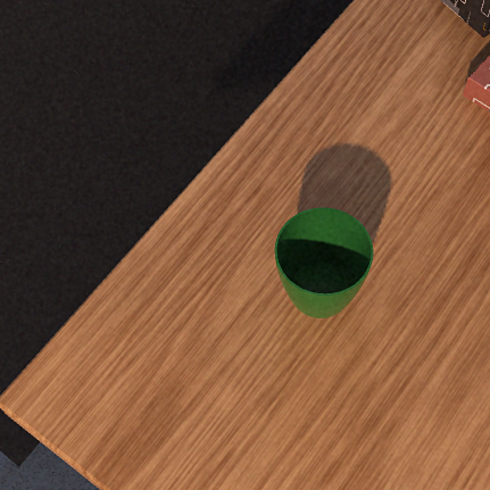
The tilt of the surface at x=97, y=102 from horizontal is 90 degrees.
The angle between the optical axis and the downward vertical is 27 degrees.
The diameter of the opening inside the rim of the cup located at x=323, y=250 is 0.05 m.
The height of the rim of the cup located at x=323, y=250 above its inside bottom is 0.05 m.
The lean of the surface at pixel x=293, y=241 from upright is 9 degrees.
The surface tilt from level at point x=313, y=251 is 77 degrees.
